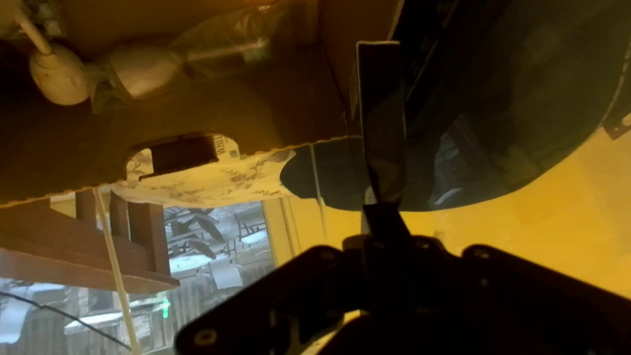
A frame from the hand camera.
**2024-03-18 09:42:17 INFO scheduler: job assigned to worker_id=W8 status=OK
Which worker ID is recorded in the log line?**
The worker ID is W8.

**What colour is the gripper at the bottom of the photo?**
It is black.

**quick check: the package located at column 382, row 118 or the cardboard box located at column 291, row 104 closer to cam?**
package

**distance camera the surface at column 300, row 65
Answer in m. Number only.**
0.323

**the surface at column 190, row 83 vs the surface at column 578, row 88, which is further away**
surface at column 190, row 83

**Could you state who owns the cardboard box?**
The photo does not show who owns the box, so I cannot tell.

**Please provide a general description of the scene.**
A black gripper reaches in from the lower edge, close to an open box with a cut-out handle hole. Pale rounded items and clear plastic lie inside the box, and a large dark rounded shape is visible at the upper right. A yellowish surface fills much of the right side, and a cluttered area appears at the lower left.

